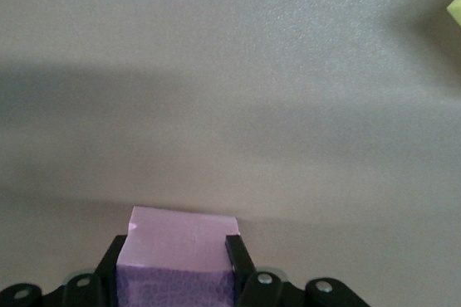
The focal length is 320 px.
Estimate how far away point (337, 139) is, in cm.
17.4
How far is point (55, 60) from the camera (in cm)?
16.5
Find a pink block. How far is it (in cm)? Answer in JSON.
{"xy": [180, 242], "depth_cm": 15.0}
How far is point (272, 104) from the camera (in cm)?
17.0
